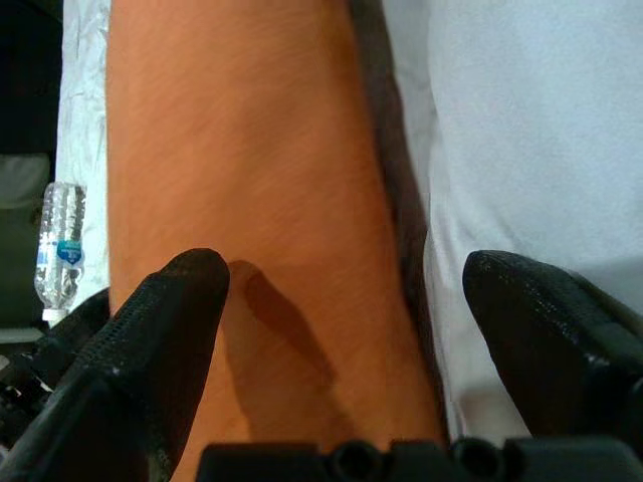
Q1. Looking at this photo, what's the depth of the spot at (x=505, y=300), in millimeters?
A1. About 85 millimeters.

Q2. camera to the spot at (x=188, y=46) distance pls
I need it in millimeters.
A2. About 141 millimeters.

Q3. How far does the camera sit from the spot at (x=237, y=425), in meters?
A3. About 0.105 meters.

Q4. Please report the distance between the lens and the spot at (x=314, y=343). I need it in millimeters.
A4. About 110 millimeters.

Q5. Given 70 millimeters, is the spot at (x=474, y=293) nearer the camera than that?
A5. No.

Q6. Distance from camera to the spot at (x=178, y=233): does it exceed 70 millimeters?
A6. Yes.

